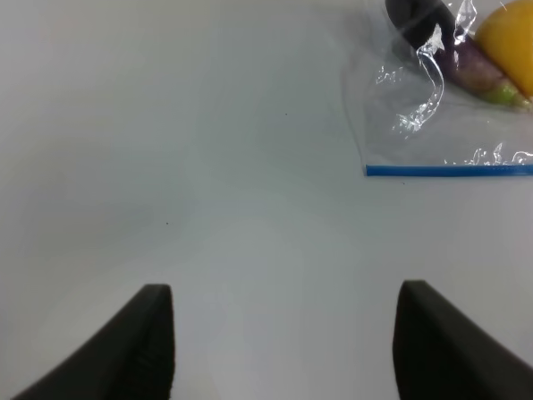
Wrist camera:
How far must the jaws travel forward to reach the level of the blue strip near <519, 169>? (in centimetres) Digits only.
30.3

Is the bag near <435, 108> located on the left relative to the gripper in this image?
no

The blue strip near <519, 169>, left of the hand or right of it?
right

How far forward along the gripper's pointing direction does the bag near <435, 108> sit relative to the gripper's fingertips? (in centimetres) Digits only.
36.1

